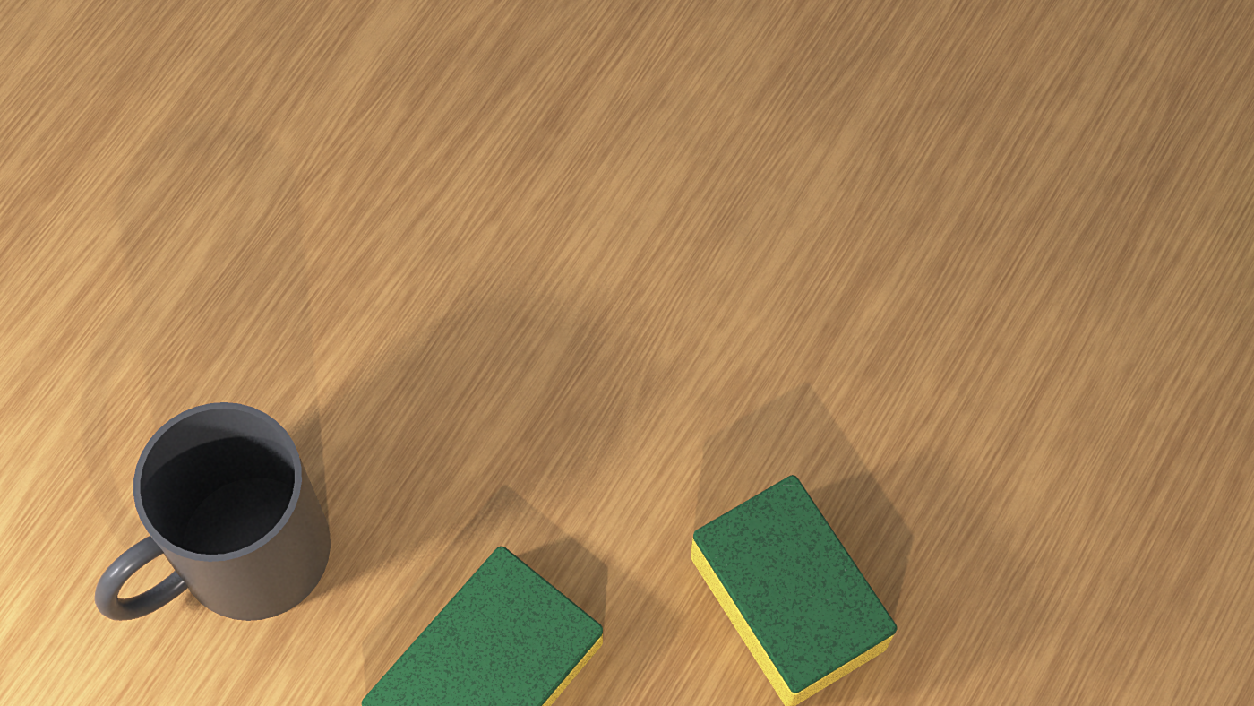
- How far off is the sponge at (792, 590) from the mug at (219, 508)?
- 0.275 m
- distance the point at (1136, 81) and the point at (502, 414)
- 0.380 m
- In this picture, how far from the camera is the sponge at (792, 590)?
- 0.902 m
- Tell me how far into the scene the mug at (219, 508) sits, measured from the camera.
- 0.949 m
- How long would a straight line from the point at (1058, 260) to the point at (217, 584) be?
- 0.446 m
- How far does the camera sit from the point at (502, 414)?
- 0.973 m
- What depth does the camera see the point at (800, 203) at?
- 1.019 m
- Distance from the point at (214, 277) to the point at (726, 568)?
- 0.302 m
